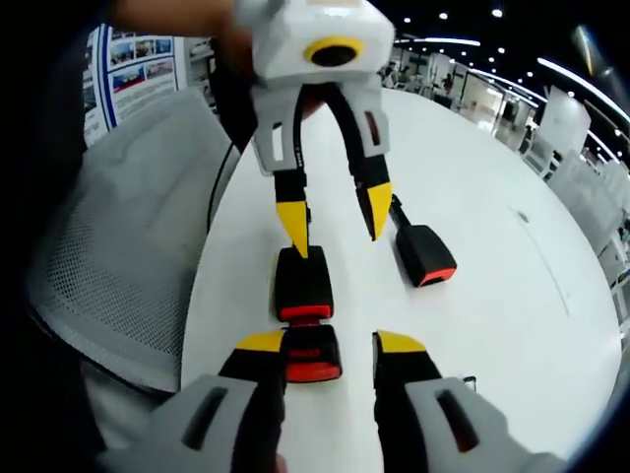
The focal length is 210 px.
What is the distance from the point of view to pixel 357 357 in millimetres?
162

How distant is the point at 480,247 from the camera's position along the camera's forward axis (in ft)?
0.803

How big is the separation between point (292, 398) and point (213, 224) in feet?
0.781

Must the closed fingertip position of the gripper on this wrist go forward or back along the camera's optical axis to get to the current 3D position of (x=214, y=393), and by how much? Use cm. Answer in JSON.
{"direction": "back", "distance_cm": 7.5}

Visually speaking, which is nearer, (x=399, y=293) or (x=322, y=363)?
(x=322, y=363)

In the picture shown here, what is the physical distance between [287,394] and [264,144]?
7.64 inches

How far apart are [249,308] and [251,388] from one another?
0.141m

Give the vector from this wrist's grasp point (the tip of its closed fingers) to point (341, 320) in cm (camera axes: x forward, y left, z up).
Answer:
(6.0, -1.4, -1.2)

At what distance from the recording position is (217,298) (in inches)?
7.64

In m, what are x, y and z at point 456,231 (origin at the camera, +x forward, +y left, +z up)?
(0.265, -0.201, 0.015)

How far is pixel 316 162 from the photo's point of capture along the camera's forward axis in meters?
0.370

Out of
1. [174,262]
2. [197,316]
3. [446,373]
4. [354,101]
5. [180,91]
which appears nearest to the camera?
[354,101]

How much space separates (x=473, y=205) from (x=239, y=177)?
1.422 feet

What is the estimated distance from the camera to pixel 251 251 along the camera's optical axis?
23.5 centimetres

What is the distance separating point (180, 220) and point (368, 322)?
27.6cm

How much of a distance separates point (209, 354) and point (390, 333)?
16.4 centimetres

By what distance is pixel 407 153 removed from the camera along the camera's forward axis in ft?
1.392

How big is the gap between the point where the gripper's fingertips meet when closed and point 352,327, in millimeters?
63

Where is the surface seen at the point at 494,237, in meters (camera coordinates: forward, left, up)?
(0.260, -0.289, 0.006)

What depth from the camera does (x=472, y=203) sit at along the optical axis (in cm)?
31.5

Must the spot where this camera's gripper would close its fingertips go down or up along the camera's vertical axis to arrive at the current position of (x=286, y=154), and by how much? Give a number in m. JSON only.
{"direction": "up", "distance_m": 0.120}

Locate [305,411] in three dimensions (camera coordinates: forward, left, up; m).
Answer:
(0.129, 0.013, -0.140)

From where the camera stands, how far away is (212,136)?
0.329 meters

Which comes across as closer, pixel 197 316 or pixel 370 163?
pixel 370 163

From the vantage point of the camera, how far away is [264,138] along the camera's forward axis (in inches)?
4.88

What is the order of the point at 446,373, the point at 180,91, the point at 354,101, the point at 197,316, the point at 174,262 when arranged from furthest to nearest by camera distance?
the point at 180,91 > the point at 174,262 > the point at 197,316 > the point at 446,373 > the point at 354,101

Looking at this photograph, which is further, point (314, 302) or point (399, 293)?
point (399, 293)
